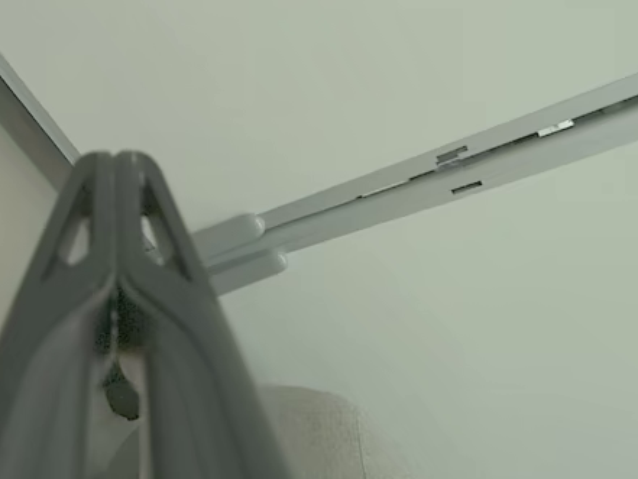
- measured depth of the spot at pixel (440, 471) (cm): 135.4
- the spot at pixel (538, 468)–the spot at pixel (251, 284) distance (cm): 61.1
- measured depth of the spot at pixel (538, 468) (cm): 135.6
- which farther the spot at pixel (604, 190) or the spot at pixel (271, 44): spot at pixel (604, 190)
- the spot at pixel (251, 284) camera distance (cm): 104.2
